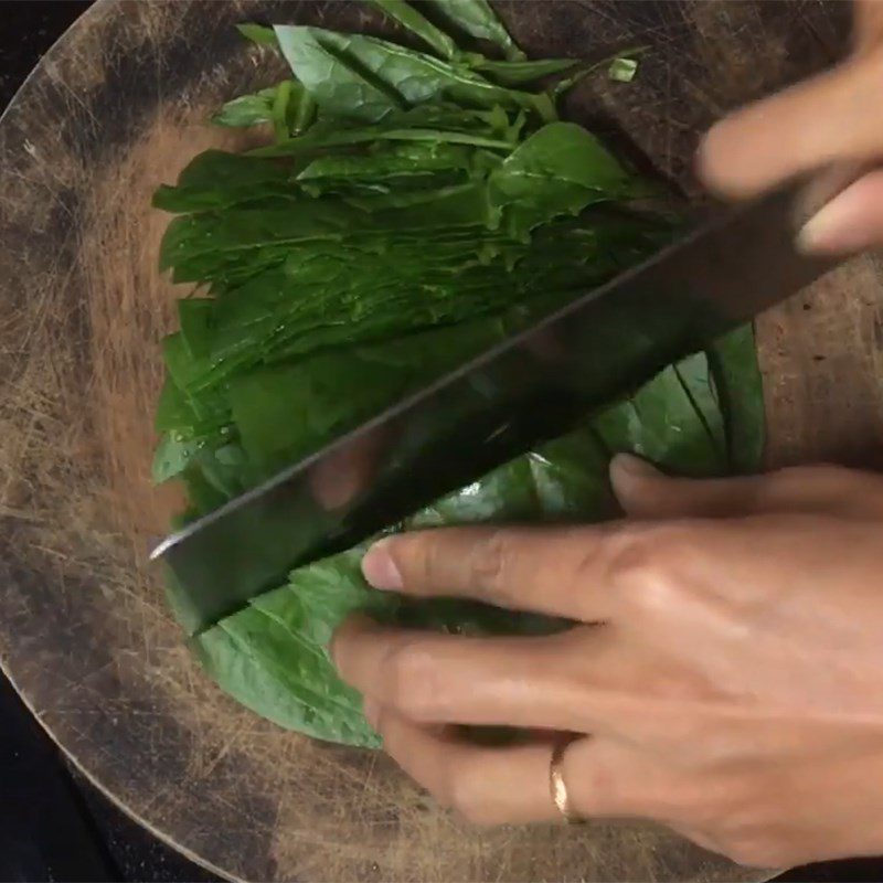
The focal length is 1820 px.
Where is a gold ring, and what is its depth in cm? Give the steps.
Location: (560, 782)
Edges: (559, 740), (568, 823)
Apparent span = √((568 - 559)² + (823 - 740)²) = 83 px
Real span ≈ 2.0 cm
Depth = focal length × real span / apparent span = 1820 × 2.0 / 83 = 43.9 cm
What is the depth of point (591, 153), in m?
0.480
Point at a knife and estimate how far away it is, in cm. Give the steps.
Location: (493, 404)
Edges: (173, 592), (791, 233)
Apparent span = √((791 - 173)² + (592 - 233)²) = 715 px
Real span ≈ 17.9 cm
Depth = focal length × real span / apparent span = 1820 × 17.9 / 715 = 45.6 cm
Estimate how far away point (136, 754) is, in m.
0.487
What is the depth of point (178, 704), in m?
0.491
